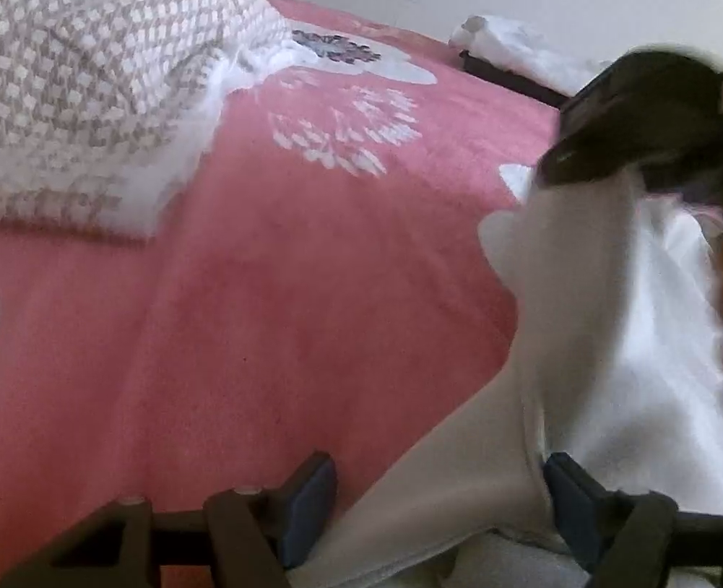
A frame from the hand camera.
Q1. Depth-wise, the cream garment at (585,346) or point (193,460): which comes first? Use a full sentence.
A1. Of point (193,460) and the cream garment at (585,346), the one nearer the lens is point (193,460).

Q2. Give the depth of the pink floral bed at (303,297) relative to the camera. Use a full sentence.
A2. Seen from the camera, the pink floral bed at (303,297) lies at a depth of 20.2 cm.

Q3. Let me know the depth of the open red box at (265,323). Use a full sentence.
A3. I can't tell, because I don't see any open red box.

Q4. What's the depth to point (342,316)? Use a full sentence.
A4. The photo places point (342,316) at a depth of 19.9 cm.

